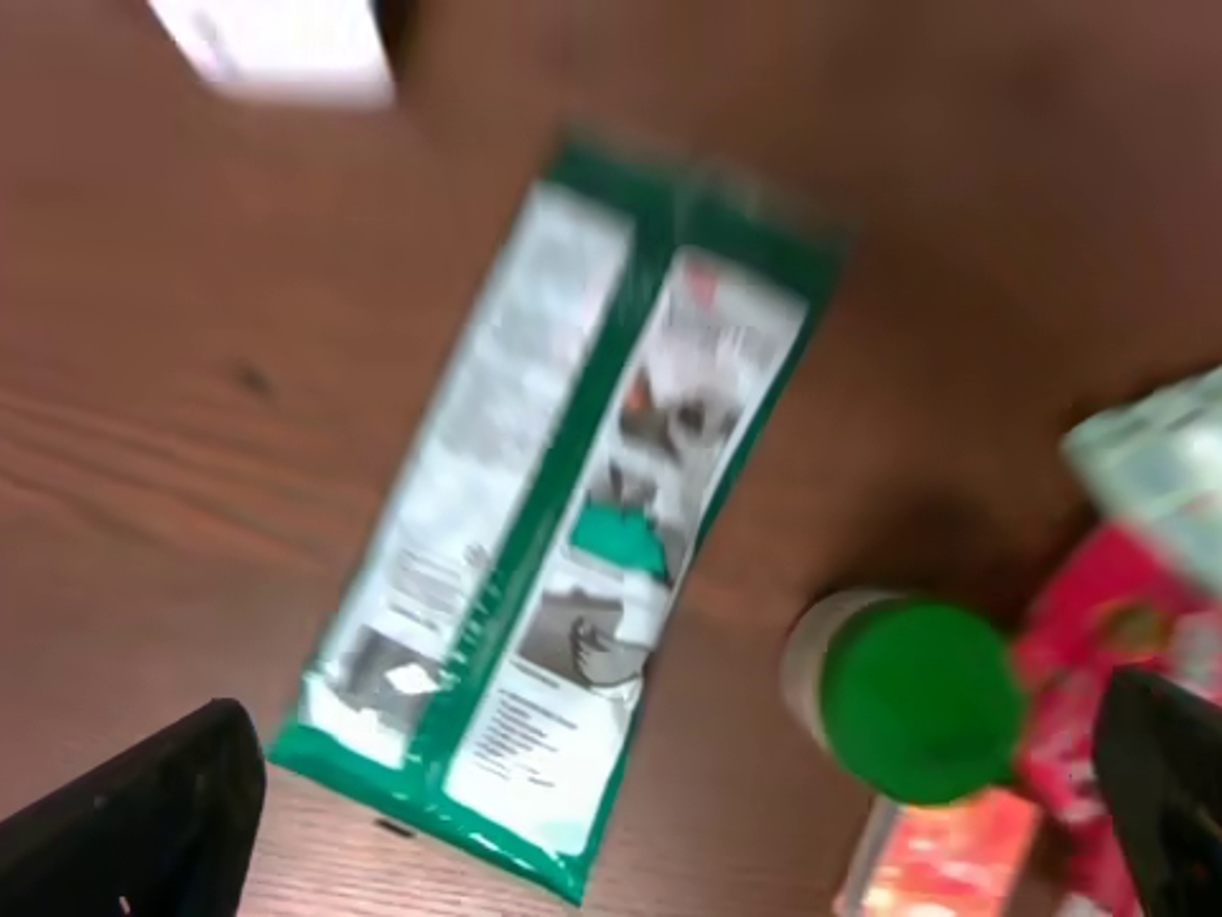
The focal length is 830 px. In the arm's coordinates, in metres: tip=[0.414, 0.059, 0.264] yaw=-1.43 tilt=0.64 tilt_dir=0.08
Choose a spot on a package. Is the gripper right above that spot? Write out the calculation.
Package: at (655, 291)
Going straight down, the gripper lands at: (633, 668)
Offset right in the image ≈ 0.007 m
Offset up in the image ≈ 0.158 m
Image right, in the arm's axes = (cos(yaw), sin(yaw)) = (cos(-1.43), sin(-1.43)) = (0.140, -0.990)
Image up, in the arm's axes = (-sin(yaw), cos(yaw)) = (0.990, 0.140)
Move = offset right × image right + offset up × image up = 0.007 × (0.140, -0.990) + 0.158 × (0.990, 0.140) = (0.157, 0.015) m
New position = tip + move = (0.414, 0.059) + (0.157, 0.015) = (0.571, 0.074) m
Distance to move = √(0.157² + 0.015²) = 0.158 m
Lined up (within 0.02 m)? 0.158 ≥ 0.02, so no
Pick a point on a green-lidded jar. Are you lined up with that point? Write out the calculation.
Green-lidded jar: at (905, 699)
Going straight down, the gripper lands at: (633, 668)
Offset right in the image ≈ 0.088 m
Offset up in the image ≈ -0.007 m
Image right, in the arm's axes = (cos(yaw), sin(yaw)) = (cos(-1.43), sin(-1.43)) = (0.140, -0.990)
Image up, in the arm's axes = (-sin(yaw), cos(yaw)) = (0.990, 0.140)
Move = offset right × image right + offset up × image up = 0.088 × (0.140, -0.990) + (-0.007) × (0.990, 0.140) = (0.005, -0.088) m
New position = tip + move = (0.414, 0.059) + (0.005, -0.088) = (0.419, -0.029) m
Distance to move = √(0.005² + (-0.088)²) = 0.088 m
Lined up (within 0.02 m)? 0.088 ≥ 0.02, so no
